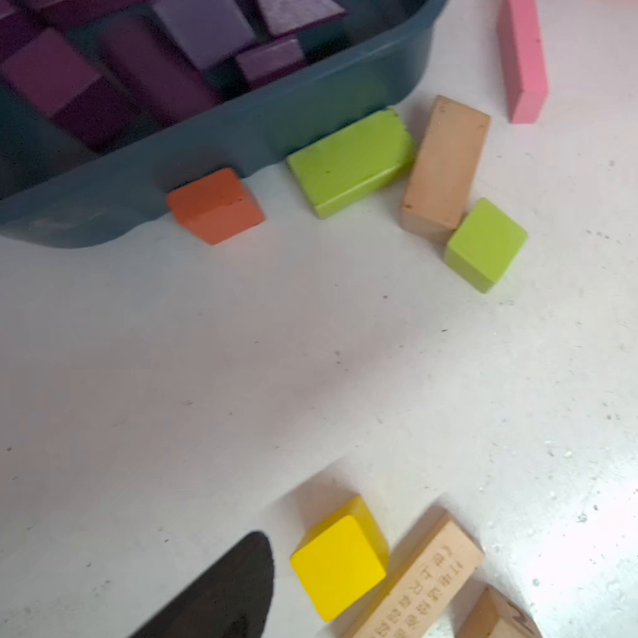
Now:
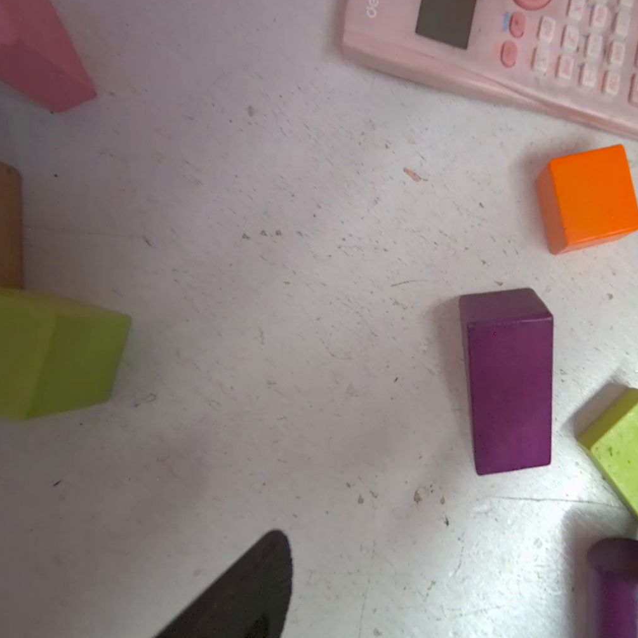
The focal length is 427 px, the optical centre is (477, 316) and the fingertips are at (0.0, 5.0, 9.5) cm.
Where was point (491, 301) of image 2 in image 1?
out of view
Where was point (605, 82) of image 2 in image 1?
out of view
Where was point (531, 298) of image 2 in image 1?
out of view
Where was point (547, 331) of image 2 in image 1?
out of view
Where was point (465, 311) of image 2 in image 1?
out of view
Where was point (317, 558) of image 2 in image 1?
[573, 443]
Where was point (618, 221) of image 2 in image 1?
out of view
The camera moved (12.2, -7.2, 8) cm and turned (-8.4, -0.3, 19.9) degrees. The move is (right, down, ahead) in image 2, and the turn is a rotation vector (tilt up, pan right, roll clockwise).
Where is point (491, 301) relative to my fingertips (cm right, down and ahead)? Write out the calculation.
Match in image 1: out of view, so can't triangulate
Depth ≈ 15.3 cm
Right of the camera = (x - centre x) · depth / focal length = (491 - 477) · 15.3 / 427 = 0.5 cm
Down from the camera = (y - centre y) · depth / focal length = (301 - 316) · 15.3 / 427 = -0.5 cm
From the fingertips = (right, down, depth) - fingertips = (0.5, -0.5, 15.3) - (0.0, 5.0, 9.5) = (0.5, -5.5, 5.8) cm
Would closing now pinch that exact spot? no
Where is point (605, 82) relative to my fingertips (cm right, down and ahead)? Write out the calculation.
Match in image 1: out of view, so can't triangulate
Depth ≈ 15.3 cm
Right of the camera ≈ 4.6 cm
Down from the camera ≈ -7.9 cm
From the fingertips = (right, down, depth) - fingertips = (4.6, -7.9, 15.3) - (0.0, 5.0, 9.5) = (4.6, -12.9, 5.8) cm
Would closing now pinch that exact spot? no
